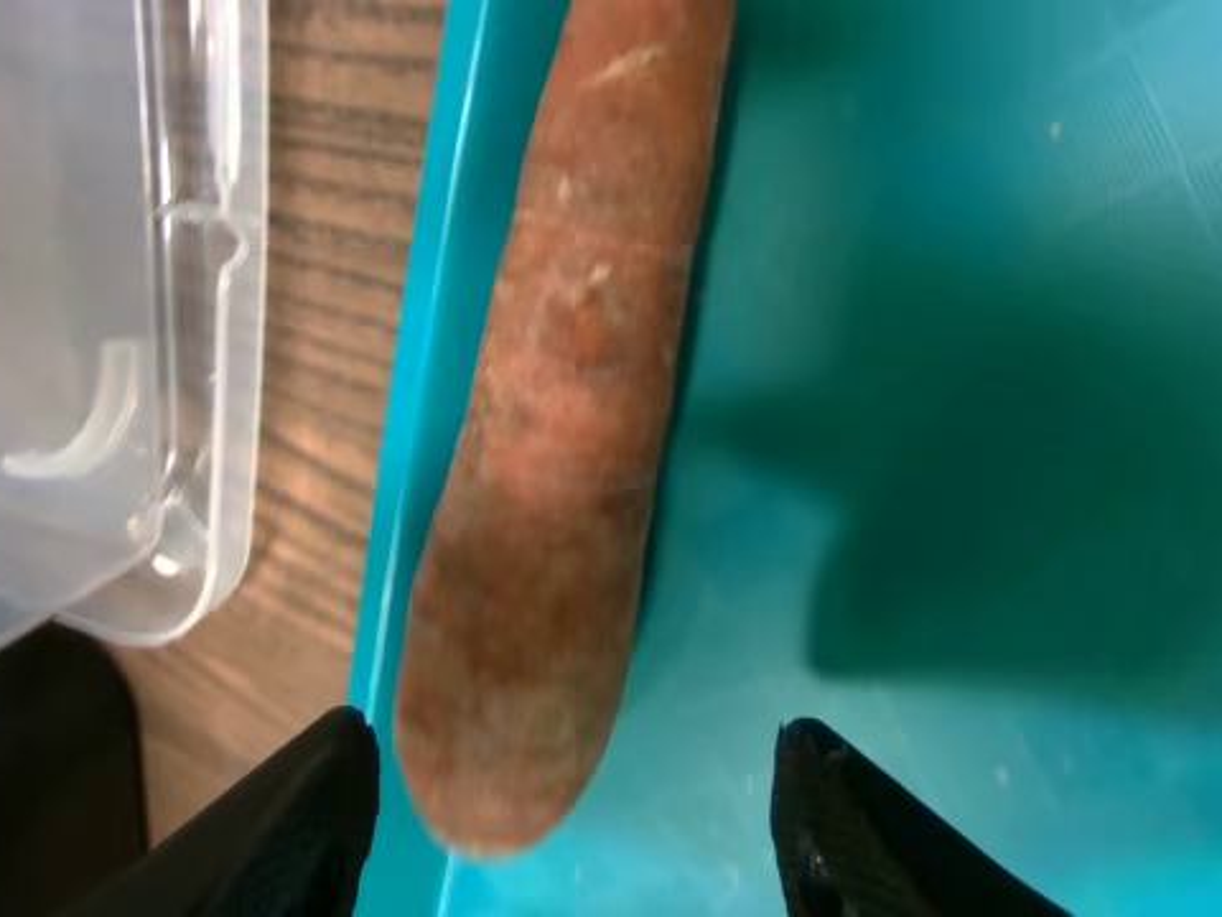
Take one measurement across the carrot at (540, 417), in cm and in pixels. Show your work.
Physical size ≈ 2.2 cm
Endpoints: (470, 406), (666, 439)
Apparent size = sqrt((666 - 470)^2 + (439 - 406)^2) = 199 px
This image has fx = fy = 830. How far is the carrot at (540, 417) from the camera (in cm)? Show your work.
Distance = focal length * physical size / apparent size = 830 * 2.2 / 199 = 9.2 cm
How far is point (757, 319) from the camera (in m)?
0.098
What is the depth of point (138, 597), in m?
0.148
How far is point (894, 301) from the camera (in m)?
0.092
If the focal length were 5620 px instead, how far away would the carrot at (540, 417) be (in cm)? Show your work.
Distance = focal length * physical size / apparent size = 5620 * 2.2 / 199 = 62.1 cm
